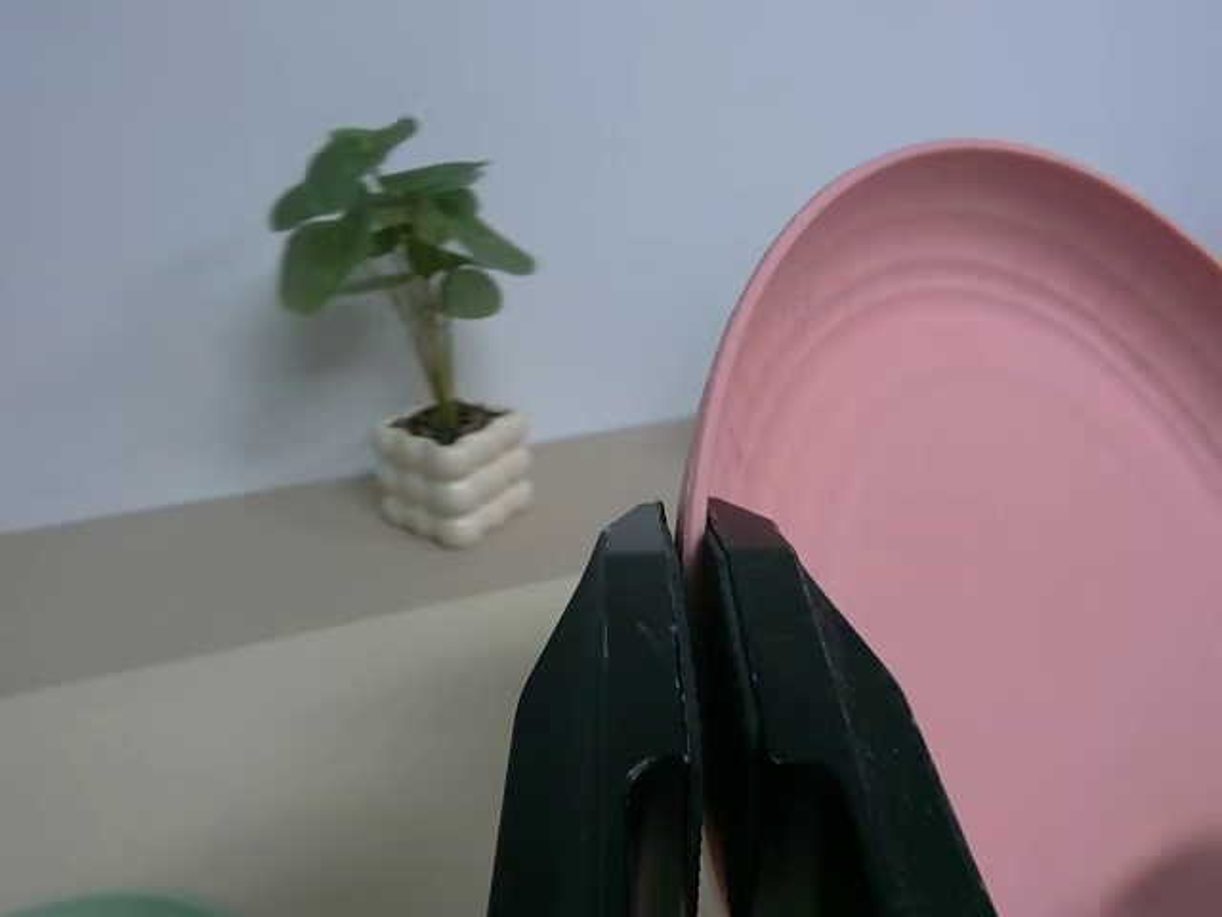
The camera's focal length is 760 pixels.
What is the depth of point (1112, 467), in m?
0.169
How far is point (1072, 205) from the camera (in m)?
0.165
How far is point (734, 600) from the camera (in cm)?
7.4
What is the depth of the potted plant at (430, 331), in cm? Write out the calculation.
Actual size ≈ 27.7 cm
Edge pixels: (334, 131), (517, 511)
Apparent size = √((517 - 334)² + (511 - 131)²) = 422 px
Depth = focal length · actual size / apparent size = 760 · 27.7 / 422 = 49.9 cm
